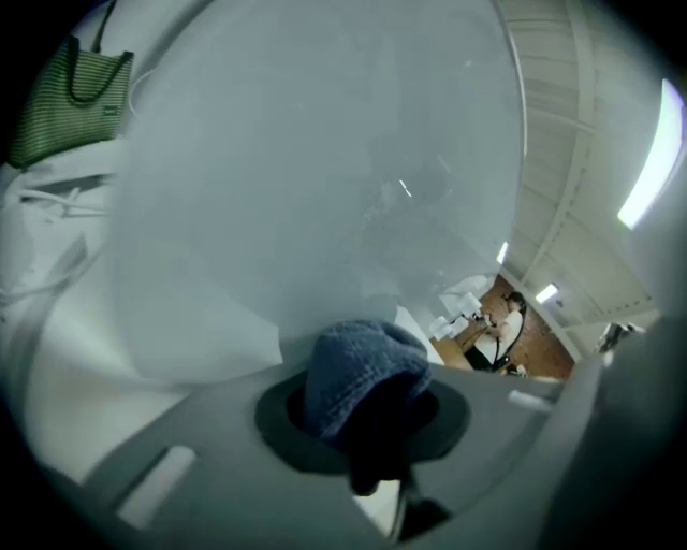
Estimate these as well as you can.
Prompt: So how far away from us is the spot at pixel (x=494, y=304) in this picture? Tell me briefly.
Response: It's about 3.3 metres away.

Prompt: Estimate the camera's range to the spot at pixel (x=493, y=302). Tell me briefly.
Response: Somewhere near 3.3 metres.

